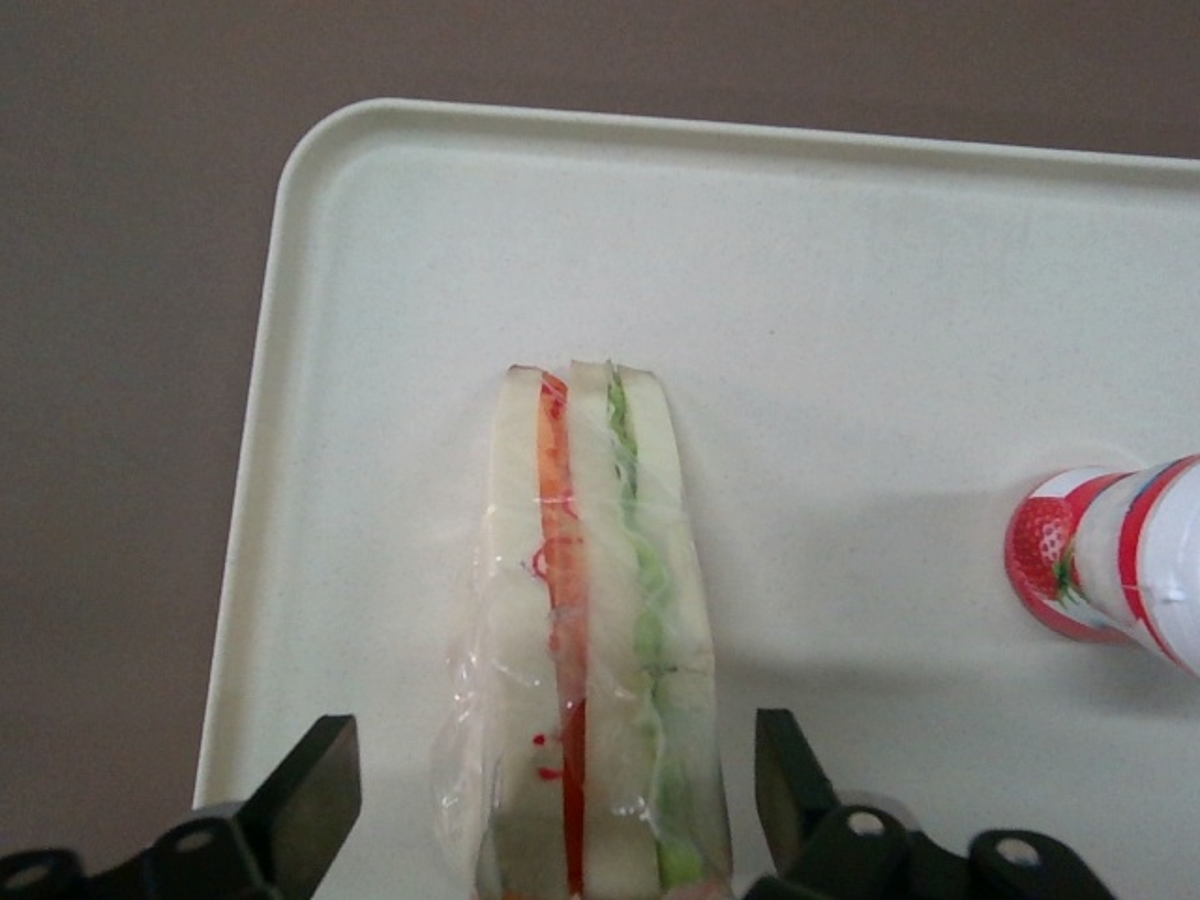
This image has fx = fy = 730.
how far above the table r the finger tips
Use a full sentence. The fingertips are 60 millimetres off the table.
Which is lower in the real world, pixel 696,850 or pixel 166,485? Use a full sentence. The one that's lower is pixel 166,485.
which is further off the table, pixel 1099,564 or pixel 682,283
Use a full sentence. Of pixel 1099,564 and pixel 682,283, pixel 1099,564 is higher.
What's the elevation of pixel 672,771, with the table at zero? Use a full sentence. Relative to the table, the height of pixel 672,771 is 93 millimetres.
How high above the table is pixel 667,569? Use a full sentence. Measured up from the table, pixel 667,569 is at 61 millimetres.
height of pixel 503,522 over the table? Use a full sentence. Pixel 503,522 is 62 millimetres above the table.
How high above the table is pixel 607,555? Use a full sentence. Relative to the table, the height of pixel 607,555 is 65 millimetres.
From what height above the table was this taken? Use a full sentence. The camera is 226 millimetres above the table.
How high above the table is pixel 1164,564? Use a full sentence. Pixel 1164,564 is 70 millimetres above the table.
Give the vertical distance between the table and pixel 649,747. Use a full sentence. Measured up from the table, pixel 649,747 is at 92 millimetres.
